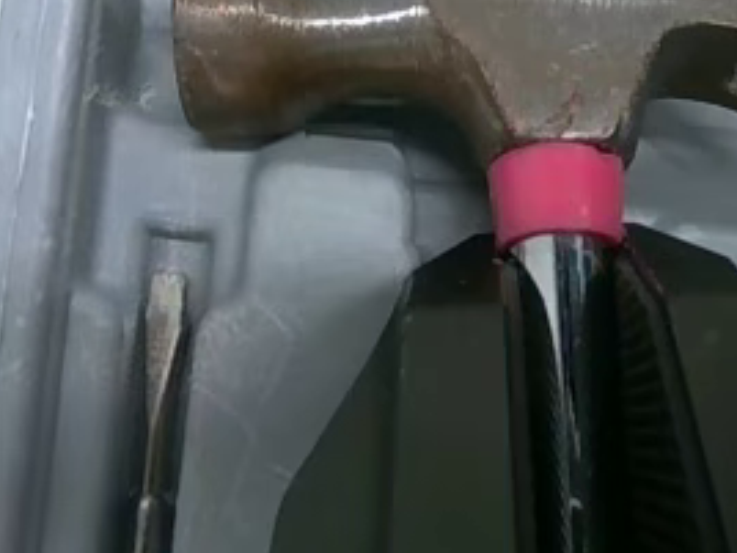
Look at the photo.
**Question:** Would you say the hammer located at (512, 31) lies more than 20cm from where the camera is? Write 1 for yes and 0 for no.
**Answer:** 0

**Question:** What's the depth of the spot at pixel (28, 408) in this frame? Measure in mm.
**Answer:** 109mm

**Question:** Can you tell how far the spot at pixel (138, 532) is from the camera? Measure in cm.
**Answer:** 11.0cm

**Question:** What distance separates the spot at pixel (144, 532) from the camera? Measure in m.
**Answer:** 0.110m

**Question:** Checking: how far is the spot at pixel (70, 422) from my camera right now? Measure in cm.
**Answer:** 10.9cm

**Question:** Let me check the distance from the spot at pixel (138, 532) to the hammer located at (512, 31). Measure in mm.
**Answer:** 60mm

